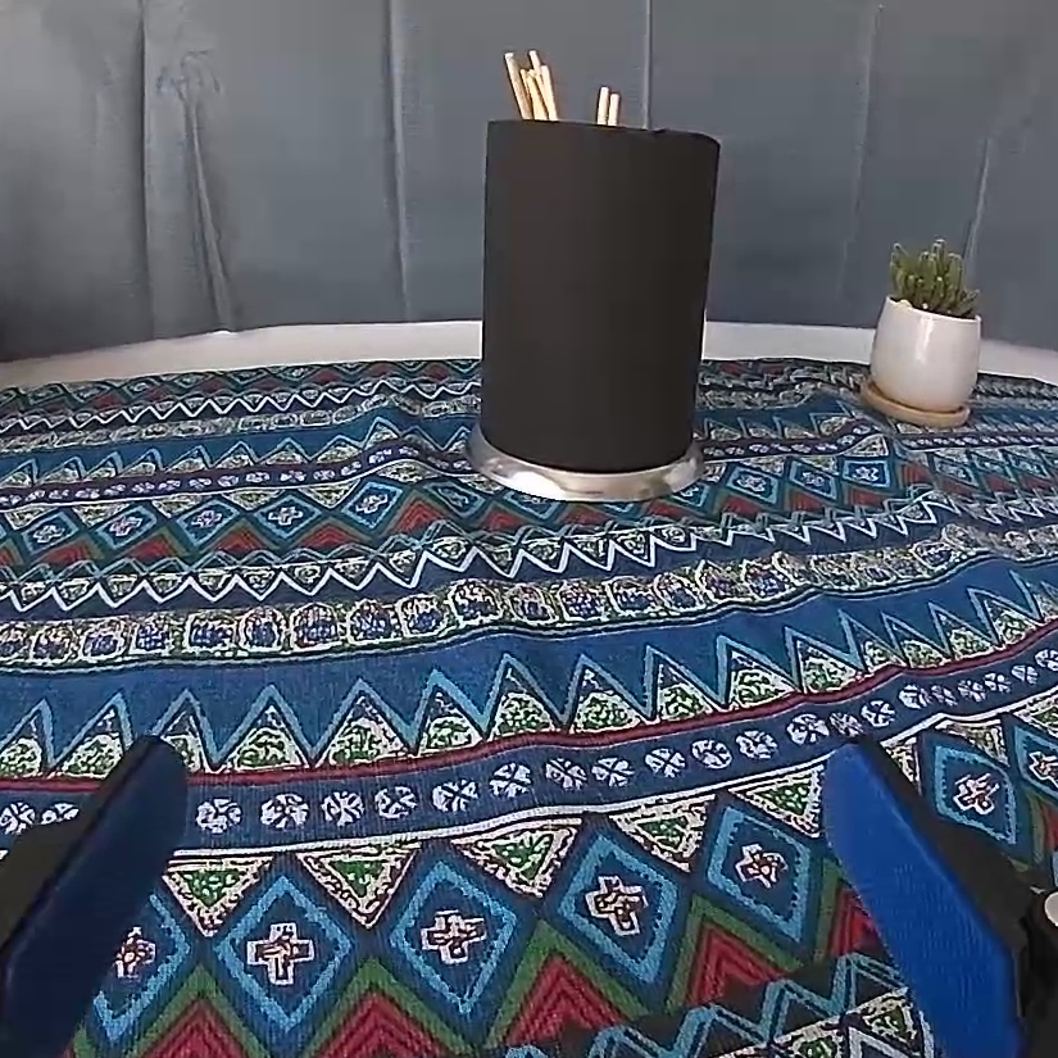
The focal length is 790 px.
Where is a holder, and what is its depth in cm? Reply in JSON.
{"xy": [596, 300], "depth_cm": 31.7}
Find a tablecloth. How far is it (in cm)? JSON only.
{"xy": [376, 611], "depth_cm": 26.4}
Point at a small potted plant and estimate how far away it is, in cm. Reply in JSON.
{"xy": [927, 348], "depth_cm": 45.6}
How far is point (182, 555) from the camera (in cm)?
29.6
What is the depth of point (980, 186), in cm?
62.7
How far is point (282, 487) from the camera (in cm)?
35.4
